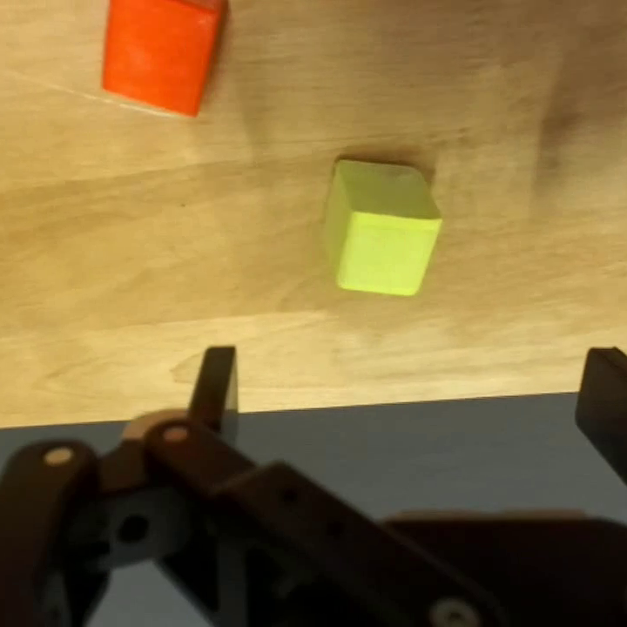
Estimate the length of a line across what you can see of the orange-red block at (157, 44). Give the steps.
Real size ≈ 2.8 cm
Opposite edges: (107, 32), (211, 58)
Apparent size = sqrt((211 - 107)^2 + (58 - 32)^2) = 107 px
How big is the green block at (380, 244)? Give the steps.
Real size ≈ 4.2 cm
Opposite edges: (375, 291), (389, 165)
Apparent size = sqrt((389 - 375)^2 + (291 - 165)^2) = 127 px
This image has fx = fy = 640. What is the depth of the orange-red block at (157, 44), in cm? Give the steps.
Depth = focal length * real size / apparent size = 640 * 2.8 / 107 = 16.7 cm
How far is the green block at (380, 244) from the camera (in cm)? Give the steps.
Depth = focal length * real size / apparent size = 640 * 4.2 / 127 = 21.2 cm
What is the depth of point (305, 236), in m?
0.240
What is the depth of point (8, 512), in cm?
9.3
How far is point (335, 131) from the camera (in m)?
0.207
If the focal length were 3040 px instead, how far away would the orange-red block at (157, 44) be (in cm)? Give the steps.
Depth = focal length * real size / apparent size = 3040 * 2.8 / 107 = 79.6 cm
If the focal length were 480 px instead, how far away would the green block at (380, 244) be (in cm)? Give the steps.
Depth = focal length * real size / apparent size = 480 * 4.2 / 127 = 15.9 cm
